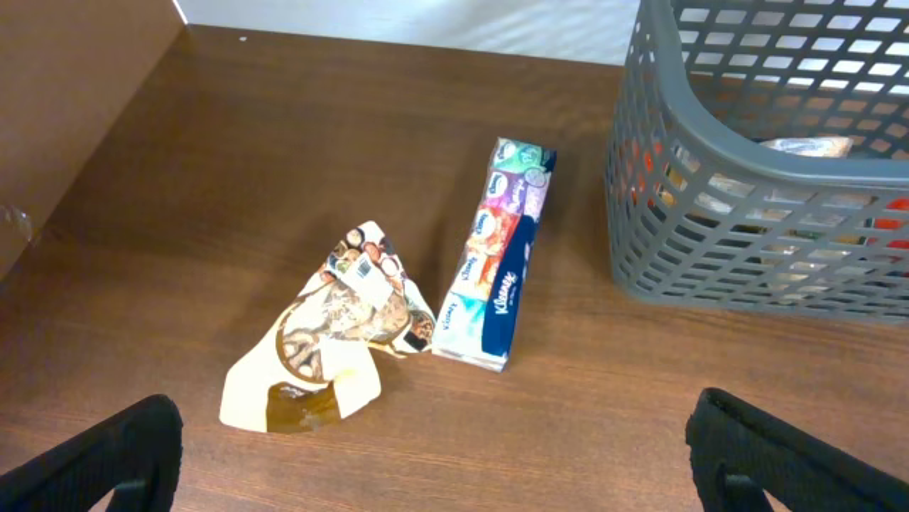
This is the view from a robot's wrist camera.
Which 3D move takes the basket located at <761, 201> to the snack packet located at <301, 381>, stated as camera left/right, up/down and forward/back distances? Left: 33.9 centimetres, down: 15.1 centimetres, forward: 13.1 centimetres.
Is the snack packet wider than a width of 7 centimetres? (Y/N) Y.
